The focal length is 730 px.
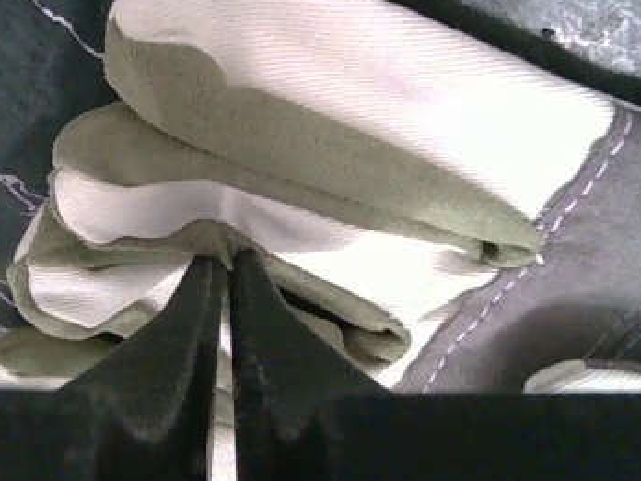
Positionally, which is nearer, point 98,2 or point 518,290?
point 98,2

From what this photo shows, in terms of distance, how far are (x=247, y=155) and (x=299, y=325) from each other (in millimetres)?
34

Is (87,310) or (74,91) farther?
(87,310)

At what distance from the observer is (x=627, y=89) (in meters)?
0.124

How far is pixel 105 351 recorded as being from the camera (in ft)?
0.521

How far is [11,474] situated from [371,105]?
9.5 centimetres

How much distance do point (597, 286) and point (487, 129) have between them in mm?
50

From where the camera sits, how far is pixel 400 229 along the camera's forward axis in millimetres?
131

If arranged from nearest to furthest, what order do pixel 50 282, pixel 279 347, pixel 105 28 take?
1. pixel 279 347
2. pixel 105 28
3. pixel 50 282

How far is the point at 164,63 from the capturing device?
11.2 cm

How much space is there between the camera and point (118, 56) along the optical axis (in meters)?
0.112

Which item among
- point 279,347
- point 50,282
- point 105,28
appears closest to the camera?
point 279,347

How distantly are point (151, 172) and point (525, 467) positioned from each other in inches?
3.85

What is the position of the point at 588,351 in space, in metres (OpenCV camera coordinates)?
(0.057, 0.023, 0.165)

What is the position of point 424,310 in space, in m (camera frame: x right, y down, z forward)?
(0.021, 0.014, 0.151)

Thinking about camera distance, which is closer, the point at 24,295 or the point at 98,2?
the point at 98,2

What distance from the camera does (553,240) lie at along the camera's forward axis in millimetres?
144

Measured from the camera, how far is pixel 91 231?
0.129 m

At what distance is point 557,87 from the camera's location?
118 mm

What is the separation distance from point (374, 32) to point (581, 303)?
78 mm

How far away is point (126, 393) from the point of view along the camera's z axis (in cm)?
7.7

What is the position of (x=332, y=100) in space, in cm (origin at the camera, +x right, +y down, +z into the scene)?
(0.2, -2.3, 11.7)

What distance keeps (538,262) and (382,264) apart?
3.3cm
